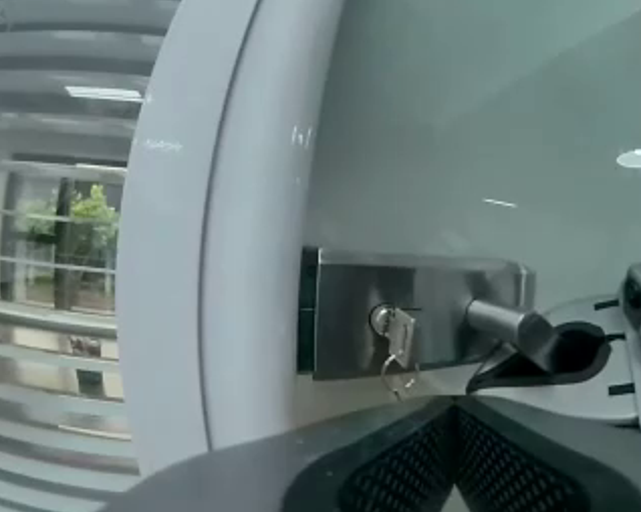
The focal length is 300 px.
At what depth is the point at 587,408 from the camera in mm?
113

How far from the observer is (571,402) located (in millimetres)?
122

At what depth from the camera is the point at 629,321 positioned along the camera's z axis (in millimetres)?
119

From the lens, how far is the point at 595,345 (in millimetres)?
141

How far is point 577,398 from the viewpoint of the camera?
120mm

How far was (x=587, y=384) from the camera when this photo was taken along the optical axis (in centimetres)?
11.9

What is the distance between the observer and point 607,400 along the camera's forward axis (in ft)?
0.350
